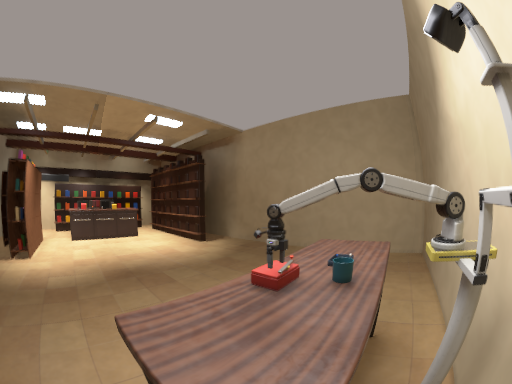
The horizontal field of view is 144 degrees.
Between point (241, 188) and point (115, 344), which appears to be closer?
point (115, 344)

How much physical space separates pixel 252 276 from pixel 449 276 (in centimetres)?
203.2

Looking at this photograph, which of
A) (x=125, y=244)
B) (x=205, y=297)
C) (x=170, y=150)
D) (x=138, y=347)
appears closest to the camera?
(x=138, y=347)

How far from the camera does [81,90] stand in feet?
8.479

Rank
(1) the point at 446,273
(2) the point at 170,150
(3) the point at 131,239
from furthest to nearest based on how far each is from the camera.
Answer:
(2) the point at 170,150
(3) the point at 131,239
(1) the point at 446,273

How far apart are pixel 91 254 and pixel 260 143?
5.338 meters

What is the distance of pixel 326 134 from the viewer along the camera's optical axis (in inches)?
179.00

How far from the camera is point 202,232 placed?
5747 mm

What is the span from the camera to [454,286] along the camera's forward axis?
3.400 ft

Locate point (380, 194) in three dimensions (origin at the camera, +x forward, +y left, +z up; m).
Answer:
(3.750, -2.629, -0.053)

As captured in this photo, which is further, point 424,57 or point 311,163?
point 311,163

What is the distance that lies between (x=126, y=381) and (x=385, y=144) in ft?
17.008

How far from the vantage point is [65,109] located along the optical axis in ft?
9.888

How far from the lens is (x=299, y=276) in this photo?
844mm

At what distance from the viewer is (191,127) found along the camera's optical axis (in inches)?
219.62

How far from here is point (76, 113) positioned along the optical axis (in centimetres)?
336.6

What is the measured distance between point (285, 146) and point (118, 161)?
7.911 m

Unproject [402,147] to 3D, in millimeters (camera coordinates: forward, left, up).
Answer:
(3423, -3062, 930)

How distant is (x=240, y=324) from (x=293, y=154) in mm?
4931

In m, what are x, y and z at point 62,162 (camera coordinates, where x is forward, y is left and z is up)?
(5.918, 8.377, 1.277)

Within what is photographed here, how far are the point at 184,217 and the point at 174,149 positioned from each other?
243.1 cm

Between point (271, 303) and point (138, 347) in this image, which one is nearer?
point (138, 347)

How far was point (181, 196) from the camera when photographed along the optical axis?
250.93 inches
